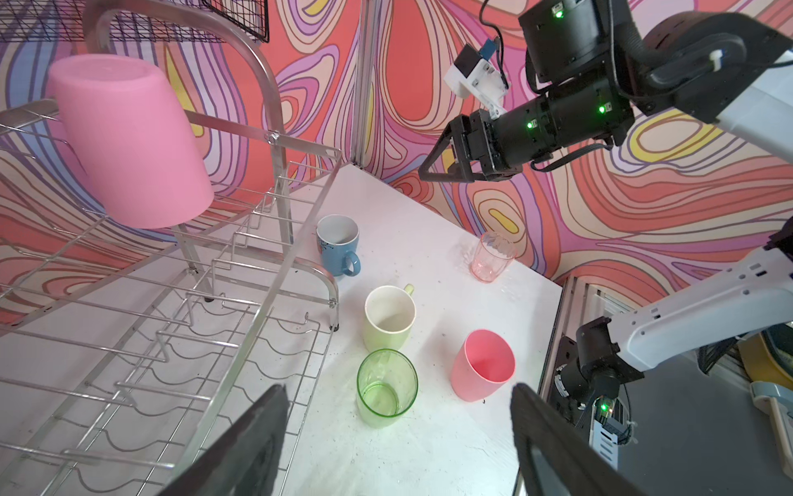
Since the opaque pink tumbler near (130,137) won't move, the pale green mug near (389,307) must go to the left in the image to meet it.
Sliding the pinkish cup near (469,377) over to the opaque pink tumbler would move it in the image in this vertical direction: up.
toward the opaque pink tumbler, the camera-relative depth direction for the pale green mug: closer
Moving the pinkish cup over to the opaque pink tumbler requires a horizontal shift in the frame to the left.
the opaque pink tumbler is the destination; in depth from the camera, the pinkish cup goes closer
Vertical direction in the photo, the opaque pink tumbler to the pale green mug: down.
